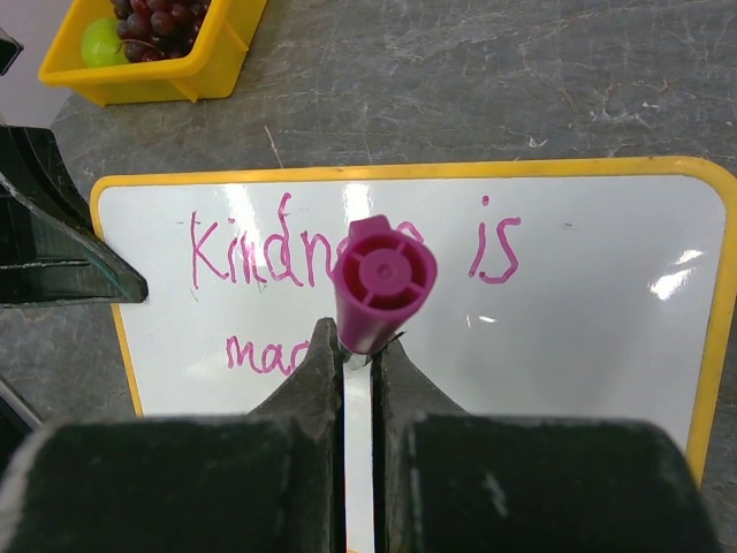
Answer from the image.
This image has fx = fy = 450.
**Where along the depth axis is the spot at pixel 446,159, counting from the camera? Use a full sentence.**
The range from the camera to the spot at pixel 446,159 is 33.5 centimeters.

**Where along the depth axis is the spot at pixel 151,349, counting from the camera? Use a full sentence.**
The range from the camera to the spot at pixel 151,349 is 26.5 centimeters.

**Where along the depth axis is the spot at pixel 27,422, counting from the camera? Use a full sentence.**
The range from the camera to the spot at pixel 27,422 is 40.9 centimeters.

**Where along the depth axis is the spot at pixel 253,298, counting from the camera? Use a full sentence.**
The range from the camera to the spot at pixel 253,298 is 22.2 centimeters.

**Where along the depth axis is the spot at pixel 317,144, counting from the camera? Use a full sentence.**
The range from the camera to the spot at pixel 317,144 is 38.7 centimeters.

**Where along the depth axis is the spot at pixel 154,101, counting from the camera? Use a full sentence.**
The range from the camera to the spot at pixel 154,101 is 49.5 centimeters.

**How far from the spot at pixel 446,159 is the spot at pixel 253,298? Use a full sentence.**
As the crow flies, the spot at pixel 253,298 to the spot at pixel 446,159 is 18.9 centimeters.

